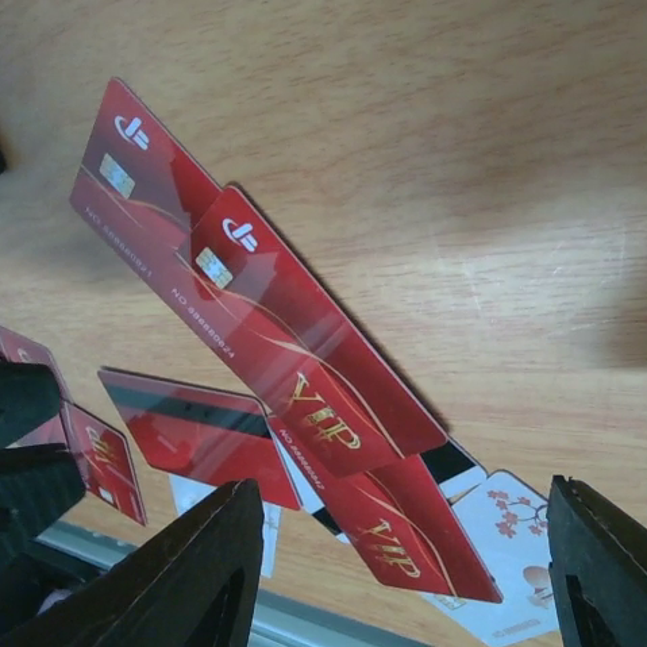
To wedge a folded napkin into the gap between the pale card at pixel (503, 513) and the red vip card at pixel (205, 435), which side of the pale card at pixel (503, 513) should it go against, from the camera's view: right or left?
left
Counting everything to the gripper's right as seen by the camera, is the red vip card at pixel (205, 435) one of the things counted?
no
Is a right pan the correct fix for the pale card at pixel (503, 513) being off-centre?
yes
